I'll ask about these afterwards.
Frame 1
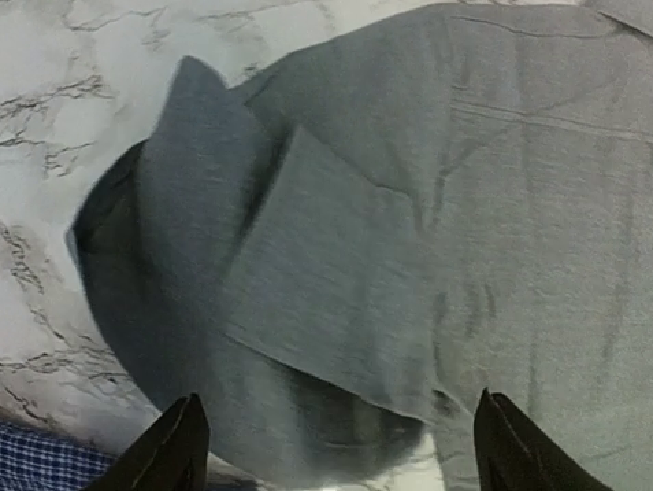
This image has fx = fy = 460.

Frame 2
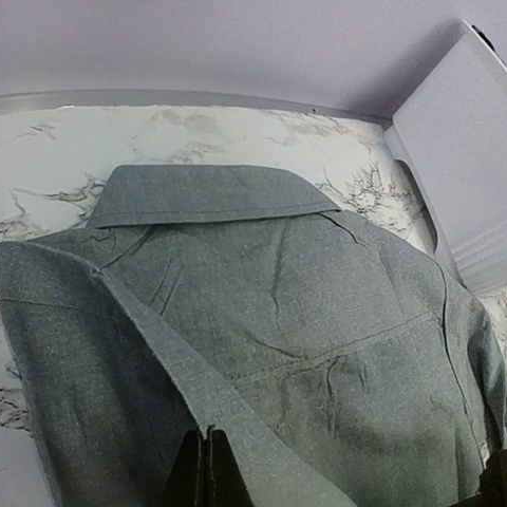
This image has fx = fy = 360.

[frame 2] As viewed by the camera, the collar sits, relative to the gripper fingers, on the left.
